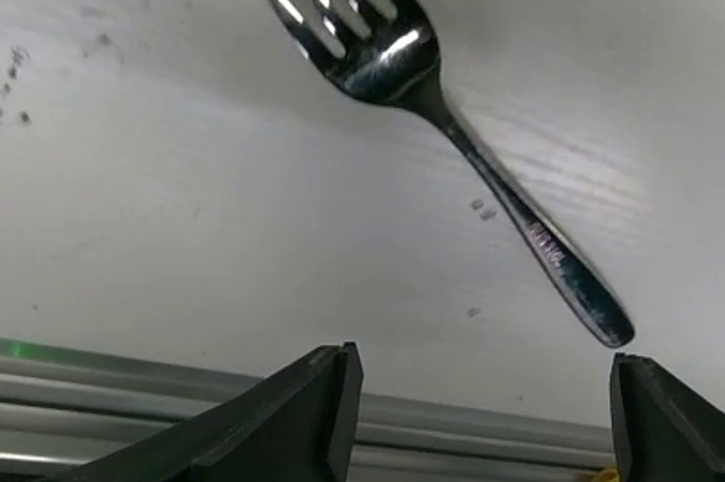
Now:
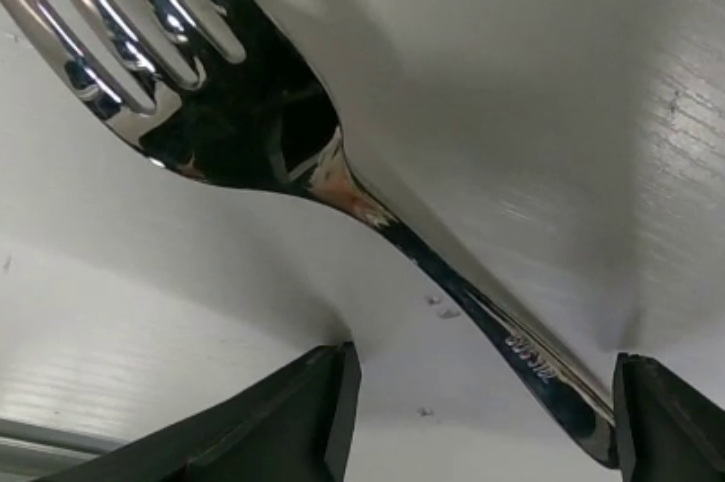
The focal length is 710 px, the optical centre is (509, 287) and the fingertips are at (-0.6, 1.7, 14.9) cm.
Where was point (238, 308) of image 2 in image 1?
[350, 224]
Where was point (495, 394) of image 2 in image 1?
[524, 287]
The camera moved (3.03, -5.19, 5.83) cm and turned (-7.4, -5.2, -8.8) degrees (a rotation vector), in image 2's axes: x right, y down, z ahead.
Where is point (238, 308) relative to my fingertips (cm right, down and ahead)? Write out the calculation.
In image 1: (350, 224)
Lens distortion: small
Without the rotation = (350, 224) rotated by (7.4, 5.2, 8.8) degrees = (432, 113)
Shift in y = 113 - 308 = -195 px
Pixels from centre = 113 - 287 = -174 px
Depth = (focal length * move down - pixels from centre * move ahead) / shift = (710 * (-5.19) - (-174) * 5.83) / (-195) = (-3684.9 - (-1014.42)) / (-195) = -2670.48 / (-195) = 13.7 cm
Right of the camera = (x - centre x) * depth / focal length = (238 - 509) * 13.7 / 710 = -5.2 cm
Down from the camera = (y - centre y) * depth / focal length = (308 - 287) * 13.7 / 710 = 0.4 cm
Offset = (right, down, depth) - fingertips = (-5.2, 0.4, 13.7) - (-0.6, 1.7, 14.9) = (-4.6, -1.3, -1.2) cm
Between the fingers? maybe
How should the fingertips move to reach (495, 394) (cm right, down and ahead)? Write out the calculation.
In image 1: (524, 287)
Lens distortion: small
Without the rotation = (524, 287) rotated by (7.4, 5.2, 8.8) degrees = (596, 202)
Shift in y = 202 - 394 = -192 px
Pixels from centre = 202 - 287 = -85 px
Depth = (focal length * move down - pixels from centre * move ahead) / shift = (710 * (-5.19) - (-85) * 5.83) / (-192) = (-3684.9 - (-495.55)) / (-192) = -3189.35 / (-192) = 16.6 cm
Right of the camera = (x - centre x) * depth / focal length = (495 - 509) * 16.6 / 710 = -0.3 cm
Down from the camera = (y - centre y) * depth / focal length = (394 - 287) * 16.6 / 710 = 2.5 cm
Offset = (right, down, depth) - fingertips = (-0.3, 2.5, 16.6) - (-0.6, 1.7, 14.9) = (0.3, 0.8, 1.7) cm
Between the fingers? no
